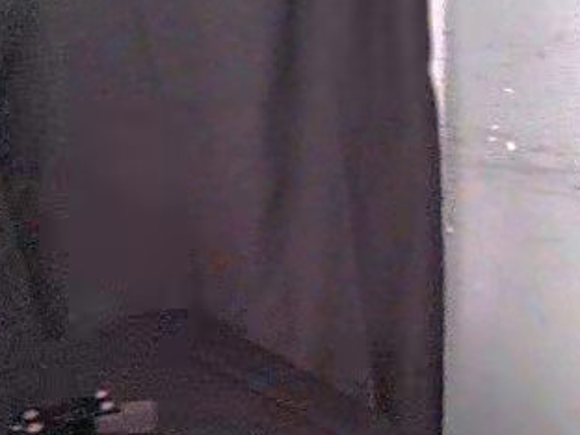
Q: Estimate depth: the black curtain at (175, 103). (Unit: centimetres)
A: The black curtain at (175, 103) sits 83.0 cm from the camera.
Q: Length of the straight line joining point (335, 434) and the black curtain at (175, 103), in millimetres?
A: The 3D distance between point (335, 434) and the black curtain at (175, 103) comes to 418 mm.
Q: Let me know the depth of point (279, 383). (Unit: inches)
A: The distance between the lens and point (279, 383) is 27.0 in.
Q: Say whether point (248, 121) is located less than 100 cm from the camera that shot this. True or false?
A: true
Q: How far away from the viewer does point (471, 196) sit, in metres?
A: The depth of point (471, 196) is 0.882 m.
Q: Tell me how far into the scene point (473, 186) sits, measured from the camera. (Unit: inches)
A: Point (473, 186) has a depth from the camera of 34.5 in.
